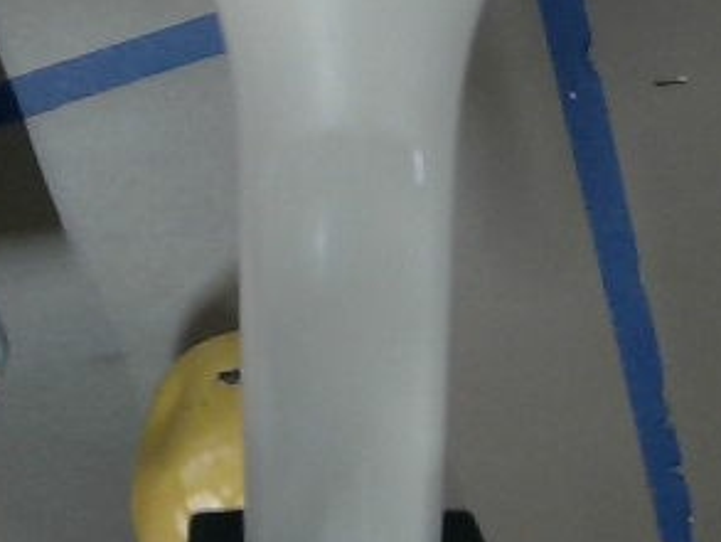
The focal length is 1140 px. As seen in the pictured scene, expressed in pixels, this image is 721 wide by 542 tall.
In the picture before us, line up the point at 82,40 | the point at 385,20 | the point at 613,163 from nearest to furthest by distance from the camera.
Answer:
the point at 385,20 < the point at 82,40 < the point at 613,163

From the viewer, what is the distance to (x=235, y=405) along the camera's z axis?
0.827 ft

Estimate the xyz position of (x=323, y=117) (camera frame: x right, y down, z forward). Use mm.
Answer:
(-4, -17, 126)

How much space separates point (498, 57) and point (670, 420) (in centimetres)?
11.0

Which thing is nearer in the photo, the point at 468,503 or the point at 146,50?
the point at 146,50

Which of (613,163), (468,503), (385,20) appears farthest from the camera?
(468,503)

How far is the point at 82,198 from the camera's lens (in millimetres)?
272

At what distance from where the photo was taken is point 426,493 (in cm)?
13.5

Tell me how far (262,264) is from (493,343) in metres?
0.172

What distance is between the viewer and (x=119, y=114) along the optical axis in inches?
10.37

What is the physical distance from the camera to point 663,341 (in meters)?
0.298

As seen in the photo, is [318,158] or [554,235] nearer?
[318,158]

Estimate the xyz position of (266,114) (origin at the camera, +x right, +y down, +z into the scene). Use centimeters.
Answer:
(-1.1, -1.8, 12.9)

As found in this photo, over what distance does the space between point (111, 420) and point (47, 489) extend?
0.029 m

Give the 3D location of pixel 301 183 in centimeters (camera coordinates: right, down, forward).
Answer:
(-0.7, -1.0, 12.8)

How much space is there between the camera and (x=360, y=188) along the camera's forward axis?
0.127m

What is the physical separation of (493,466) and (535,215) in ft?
0.239

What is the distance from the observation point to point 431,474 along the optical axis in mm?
135

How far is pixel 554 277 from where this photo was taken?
28.9cm

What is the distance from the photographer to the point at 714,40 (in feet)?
0.865

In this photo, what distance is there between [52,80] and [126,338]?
7.0cm

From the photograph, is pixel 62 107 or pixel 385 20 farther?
pixel 62 107

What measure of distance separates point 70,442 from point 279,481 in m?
0.184
